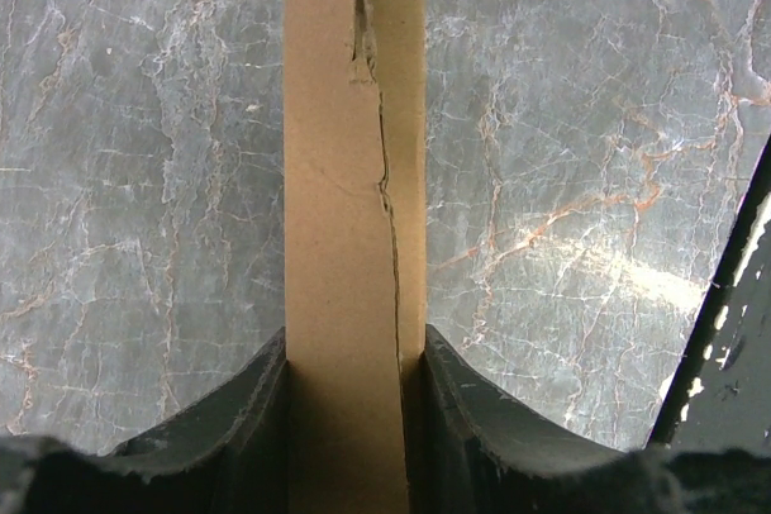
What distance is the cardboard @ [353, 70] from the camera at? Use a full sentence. From where the picture was taken, the cardboard @ [353, 70] is about 10.9 cm away.
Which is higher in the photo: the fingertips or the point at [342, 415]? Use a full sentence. In the photo, the fingertips appear higher than the point at [342, 415].
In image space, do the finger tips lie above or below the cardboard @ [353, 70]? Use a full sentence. In the picture, the finger tips are below the cardboard @ [353, 70].
